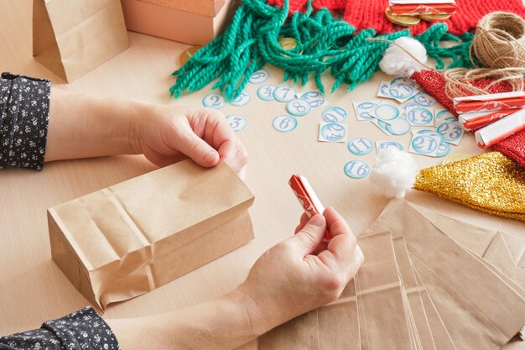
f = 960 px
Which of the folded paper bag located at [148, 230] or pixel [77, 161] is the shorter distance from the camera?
Between pixel [77, 161] and the folded paper bag located at [148, 230], the nearer to the camera turns out to be the folded paper bag located at [148, 230].
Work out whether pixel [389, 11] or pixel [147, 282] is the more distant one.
Comparing how far pixel [389, 11] and pixel [147, 282] are from the camera, the farther is pixel [389, 11].
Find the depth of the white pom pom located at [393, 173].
The white pom pom located at [393, 173] appears at a camera distance of 101.8 centimetres.
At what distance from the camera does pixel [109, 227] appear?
Pixel [109, 227] has a depth from the camera of 91.3 centimetres.
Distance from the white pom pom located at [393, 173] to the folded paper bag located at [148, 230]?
The direct distance between the folded paper bag located at [148, 230] and the white pom pom located at [393, 173] works out to 27.5 centimetres.
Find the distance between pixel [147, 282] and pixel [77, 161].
Straight-line distance, pixel [147, 282] to pixel [77, 161]: 19.6 centimetres.
